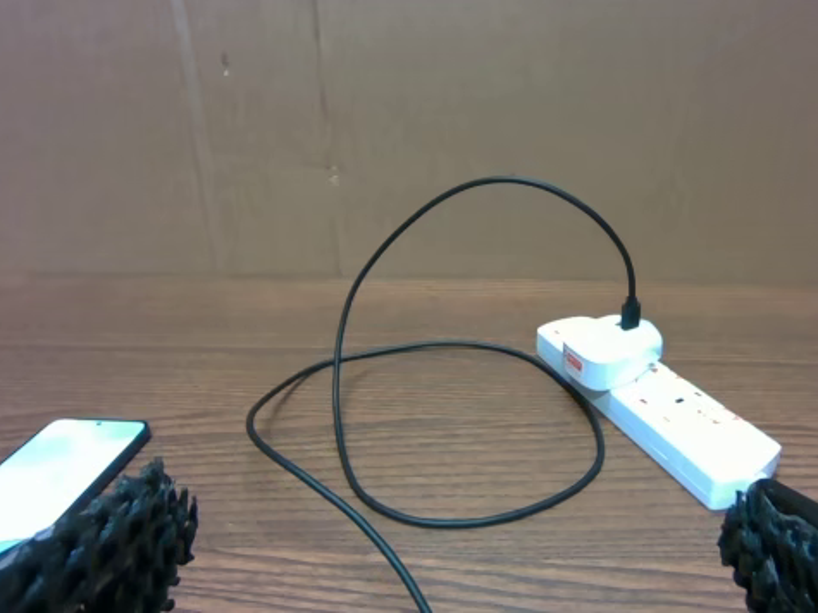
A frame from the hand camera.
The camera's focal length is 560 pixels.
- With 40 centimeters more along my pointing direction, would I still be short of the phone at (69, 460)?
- No.
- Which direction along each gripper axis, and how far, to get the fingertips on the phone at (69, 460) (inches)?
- Shift 10.3 inches left, 6.8 inches down and 8.2 inches forward.
